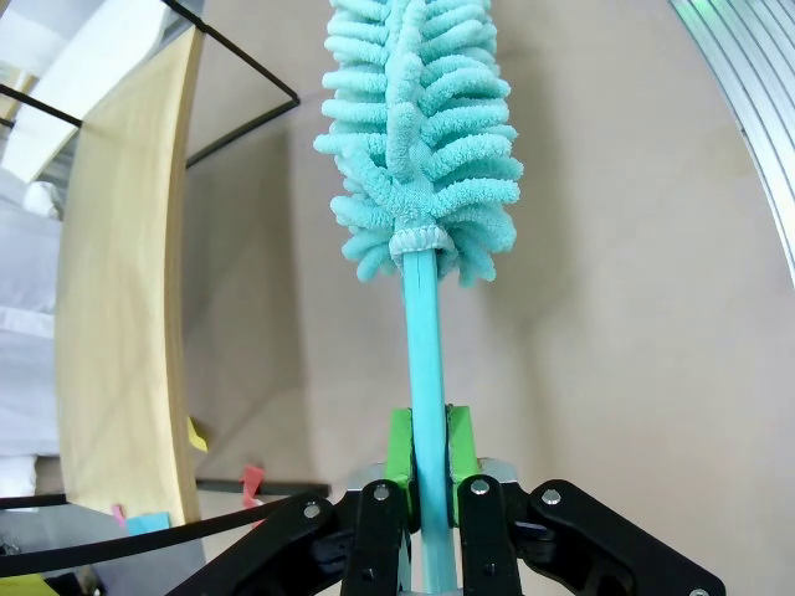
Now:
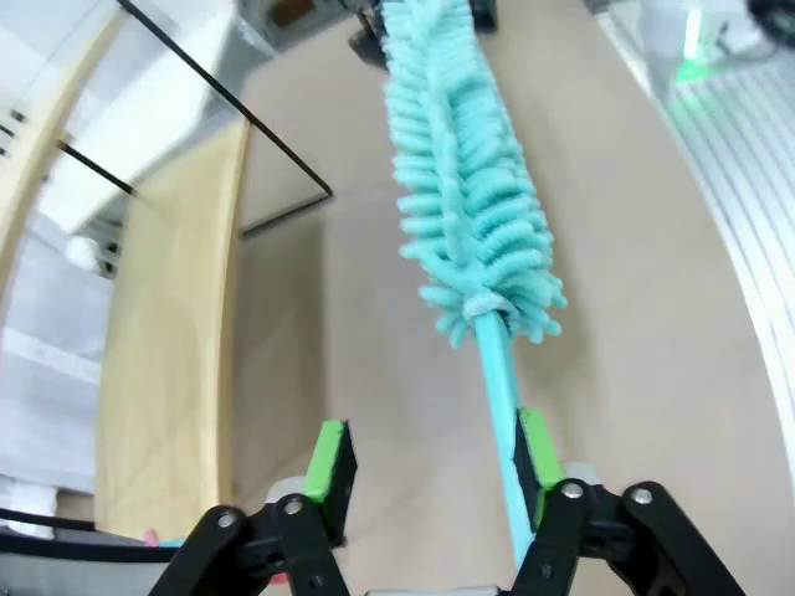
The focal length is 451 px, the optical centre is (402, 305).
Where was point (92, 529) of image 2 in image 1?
[64, 502]
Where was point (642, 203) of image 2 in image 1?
[656, 105]
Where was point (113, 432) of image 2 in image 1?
[72, 395]
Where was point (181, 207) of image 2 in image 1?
[125, 134]
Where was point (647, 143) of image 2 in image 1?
[658, 41]
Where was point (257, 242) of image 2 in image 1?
[219, 164]
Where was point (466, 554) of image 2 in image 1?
hidden
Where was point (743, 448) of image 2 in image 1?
[770, 393]
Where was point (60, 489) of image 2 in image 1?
[38, 457]
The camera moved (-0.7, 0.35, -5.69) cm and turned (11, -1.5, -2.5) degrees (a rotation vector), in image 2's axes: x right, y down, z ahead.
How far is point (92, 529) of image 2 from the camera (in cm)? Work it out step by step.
Same point in image 1: (64, 502)
Lens distortion: too large to triangulate
Estimated depth ≈ 32.7 cm
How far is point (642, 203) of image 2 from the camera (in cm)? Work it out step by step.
Same point in image 1: (656, 105)
Lens distortion: too large to triangulate
Estimated depth ≈ 37.6 cm
